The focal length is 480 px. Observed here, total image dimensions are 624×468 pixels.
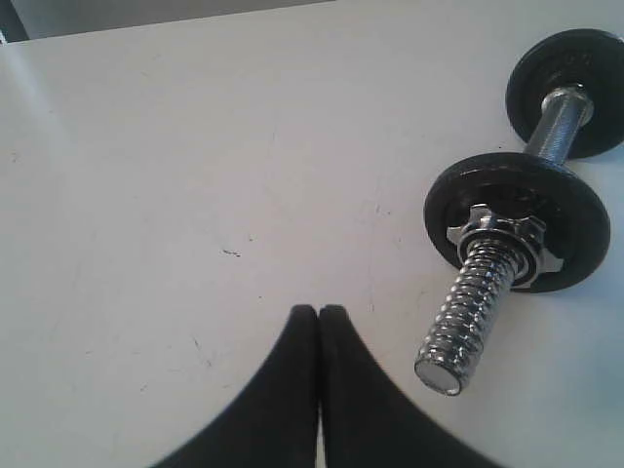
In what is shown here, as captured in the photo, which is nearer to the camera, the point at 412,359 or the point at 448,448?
the point at 448,448

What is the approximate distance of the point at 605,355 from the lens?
0.783 feet

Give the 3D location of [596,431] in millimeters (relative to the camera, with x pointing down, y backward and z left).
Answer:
(96, -211, -125)

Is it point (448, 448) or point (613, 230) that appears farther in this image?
point (613, 230)

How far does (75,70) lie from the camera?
0.564 m

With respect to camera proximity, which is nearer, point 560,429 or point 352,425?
point 352,425

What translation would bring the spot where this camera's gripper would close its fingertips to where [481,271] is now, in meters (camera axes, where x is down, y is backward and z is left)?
(-0.006, -0.091, -0.073)

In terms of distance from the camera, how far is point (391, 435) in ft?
0.216

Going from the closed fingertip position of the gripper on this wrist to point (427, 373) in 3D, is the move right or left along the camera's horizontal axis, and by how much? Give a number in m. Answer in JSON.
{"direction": "right", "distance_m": 0.043}

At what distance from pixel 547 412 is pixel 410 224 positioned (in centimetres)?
13.5

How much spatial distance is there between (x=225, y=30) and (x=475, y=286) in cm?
53.2

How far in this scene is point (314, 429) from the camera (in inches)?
2.79

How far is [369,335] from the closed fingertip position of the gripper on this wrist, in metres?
0.144

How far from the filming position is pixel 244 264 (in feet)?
0.993

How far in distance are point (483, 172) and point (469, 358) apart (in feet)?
0.311

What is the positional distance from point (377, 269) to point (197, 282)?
11.0cm

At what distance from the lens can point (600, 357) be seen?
0.238 metres

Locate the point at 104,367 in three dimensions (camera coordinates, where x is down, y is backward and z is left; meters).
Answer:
(0.081, -0.255, 0.108)

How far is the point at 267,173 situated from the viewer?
1.233 ft

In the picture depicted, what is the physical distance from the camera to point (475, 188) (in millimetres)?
239

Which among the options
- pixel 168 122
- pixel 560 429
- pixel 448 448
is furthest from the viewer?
pixel 168 122

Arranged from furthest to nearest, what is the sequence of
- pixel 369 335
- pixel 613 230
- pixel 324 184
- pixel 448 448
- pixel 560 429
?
pixel 324 184 → pixel 613 230 → pixel 369 335 → pixel 560 429 → pixel 448 448

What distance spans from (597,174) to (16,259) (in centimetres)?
40.6

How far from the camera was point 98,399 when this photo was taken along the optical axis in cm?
24.1

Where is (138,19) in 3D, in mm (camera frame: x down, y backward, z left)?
(-378, -953, 337)

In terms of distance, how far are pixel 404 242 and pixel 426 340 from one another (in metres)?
0.122

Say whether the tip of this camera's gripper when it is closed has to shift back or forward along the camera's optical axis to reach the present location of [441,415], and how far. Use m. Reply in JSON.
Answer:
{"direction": "forward", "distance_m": 0.102}
